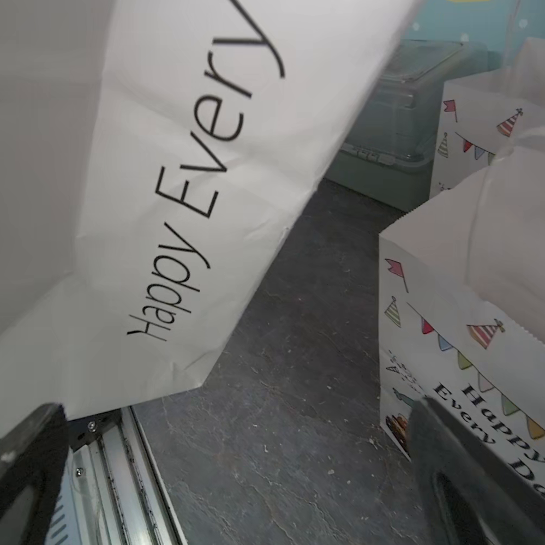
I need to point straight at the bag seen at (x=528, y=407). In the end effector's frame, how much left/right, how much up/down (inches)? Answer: Right: 6.7 inches; down: 3.8 inches
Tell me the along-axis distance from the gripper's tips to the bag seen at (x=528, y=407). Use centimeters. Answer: 8.5 centimeters
